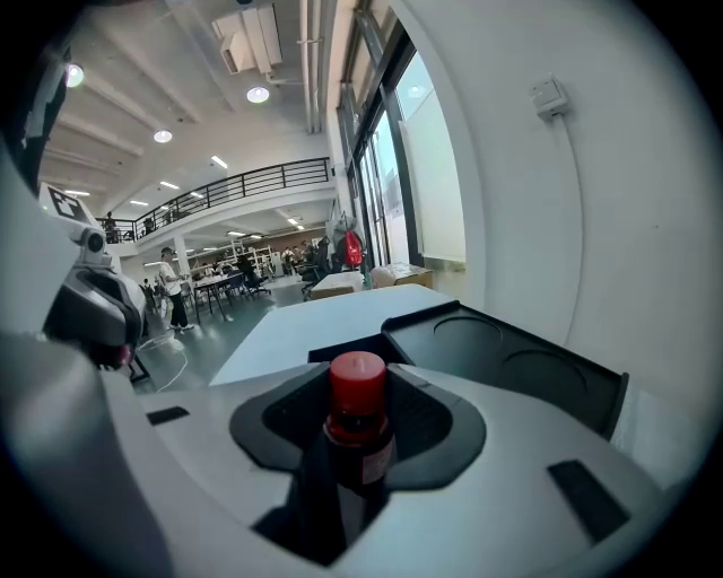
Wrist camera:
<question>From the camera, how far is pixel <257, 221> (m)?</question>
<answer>4.569 m</answer>
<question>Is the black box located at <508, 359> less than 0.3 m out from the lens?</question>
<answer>yes</answer>
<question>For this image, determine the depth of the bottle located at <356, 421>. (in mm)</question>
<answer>83 mm</answer>
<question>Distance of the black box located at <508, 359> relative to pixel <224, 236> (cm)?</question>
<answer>653.5 cm</answer>
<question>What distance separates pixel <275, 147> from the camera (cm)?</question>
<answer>379.6 cm</answer>
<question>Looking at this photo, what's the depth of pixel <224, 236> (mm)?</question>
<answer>4513 mm</answer>
